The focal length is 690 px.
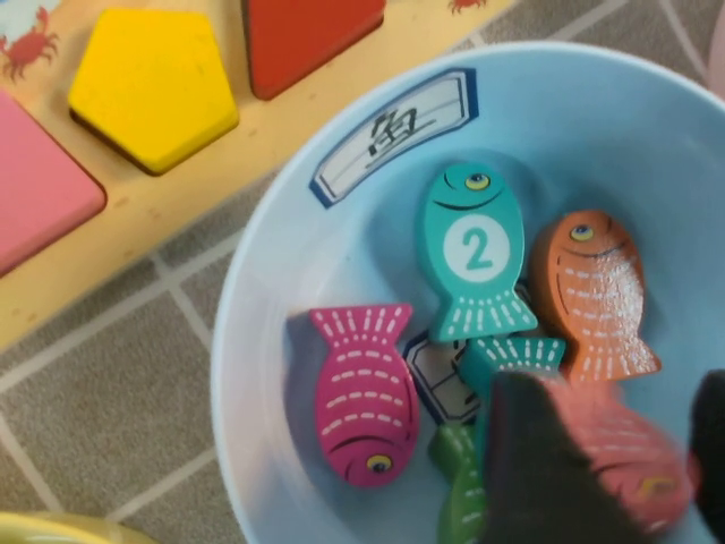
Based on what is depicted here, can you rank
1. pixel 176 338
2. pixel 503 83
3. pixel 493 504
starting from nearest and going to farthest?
pixel 493 504, pixel 503 83, pixel 176 338

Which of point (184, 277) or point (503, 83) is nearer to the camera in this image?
point (503, 83)

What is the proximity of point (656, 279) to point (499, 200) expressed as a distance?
0.04 m

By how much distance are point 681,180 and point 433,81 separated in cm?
6.2

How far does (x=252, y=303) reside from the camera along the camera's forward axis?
0.439 ft

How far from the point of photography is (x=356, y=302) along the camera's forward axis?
164mm

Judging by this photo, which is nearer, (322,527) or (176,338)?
(322,527)

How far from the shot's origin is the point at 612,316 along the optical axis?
0.16 metres

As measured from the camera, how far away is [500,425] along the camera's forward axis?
95 millimetres

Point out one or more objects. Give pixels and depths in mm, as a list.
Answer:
- orange fish [595,295]: 161 mm
- magenta fish [363,391]: 154 mm
- bowl [273,341]: 149 mm

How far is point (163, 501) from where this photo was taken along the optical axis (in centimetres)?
16.2

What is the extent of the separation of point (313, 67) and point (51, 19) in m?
0.06

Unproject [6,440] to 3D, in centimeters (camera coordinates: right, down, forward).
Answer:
(-8.2, 3.7, 16.0)

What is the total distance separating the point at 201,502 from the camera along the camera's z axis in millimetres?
162

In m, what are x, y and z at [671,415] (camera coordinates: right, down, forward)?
(0.072, 0.032, 0.164)

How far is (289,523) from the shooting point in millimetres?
131

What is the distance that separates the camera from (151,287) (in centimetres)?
16.6

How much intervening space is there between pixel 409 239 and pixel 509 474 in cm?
9.4
